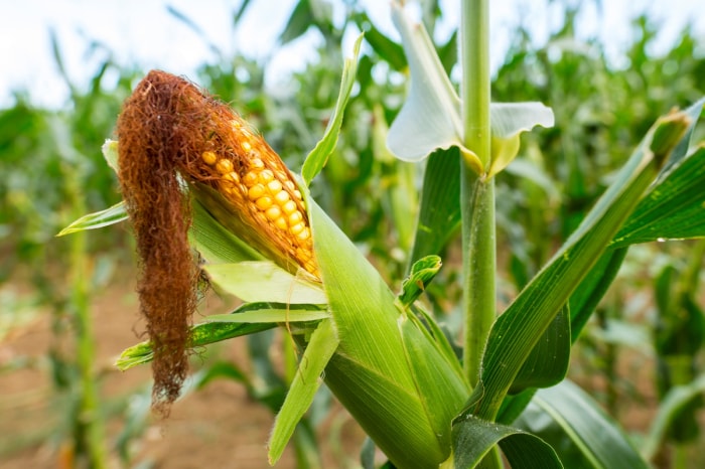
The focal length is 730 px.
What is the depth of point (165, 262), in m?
0.371
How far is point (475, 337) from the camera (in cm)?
43.7
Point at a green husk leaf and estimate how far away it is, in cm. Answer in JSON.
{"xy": [197, 340], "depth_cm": 40.5}
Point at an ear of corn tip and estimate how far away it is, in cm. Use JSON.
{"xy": [265, 196], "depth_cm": 39.0}
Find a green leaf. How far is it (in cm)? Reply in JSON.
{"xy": [566, 274], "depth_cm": 36.5}
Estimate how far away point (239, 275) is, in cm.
36.8
